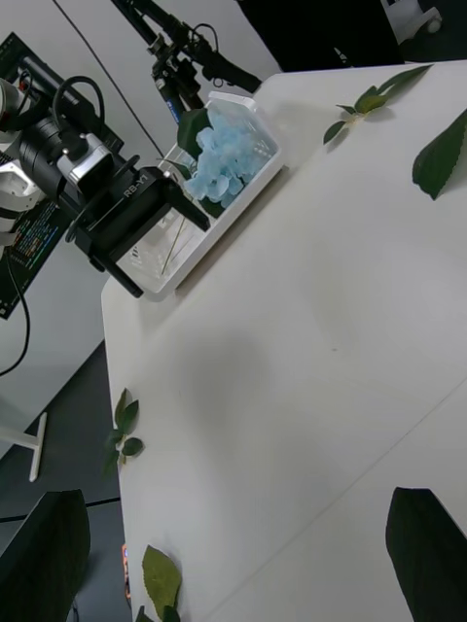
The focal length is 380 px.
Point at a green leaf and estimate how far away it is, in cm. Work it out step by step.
Location: (162, 581)
Endpoints: (147, 548), (174, 606)
Size in pixels = sqrt((174 - 147)^2 + (606 - 548)^2) = 64 px
Physical size: about 6.5 cm
Distance = focal length * physical size / size in pixels = 380 * 6.5 / 64 = 38.6 cm
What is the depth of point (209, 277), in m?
0.659
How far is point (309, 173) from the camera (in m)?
0.592
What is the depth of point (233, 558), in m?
0.358
